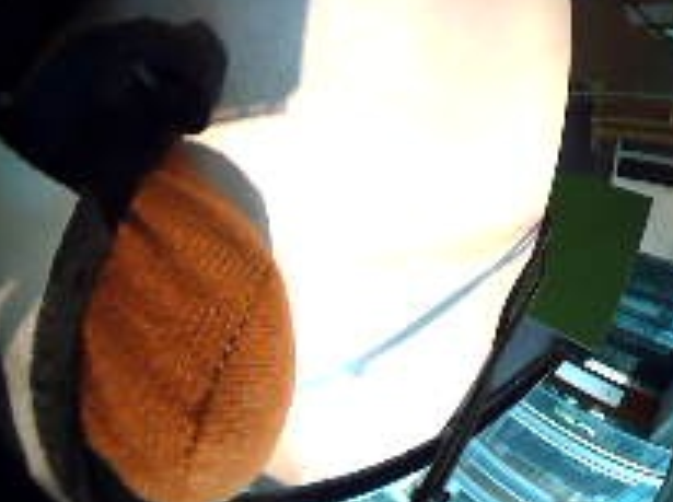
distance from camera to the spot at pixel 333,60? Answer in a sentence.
The camera is 5.4 cm from the spot at pixel 333,60.

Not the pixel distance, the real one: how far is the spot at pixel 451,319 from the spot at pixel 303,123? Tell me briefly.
Around 11.6 cm, point to point.

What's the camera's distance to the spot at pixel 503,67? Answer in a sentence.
Its depth is about 7.3 cm.

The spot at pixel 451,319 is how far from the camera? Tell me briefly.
About 12.1 cm from the camera.

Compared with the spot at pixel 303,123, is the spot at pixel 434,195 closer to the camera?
No.

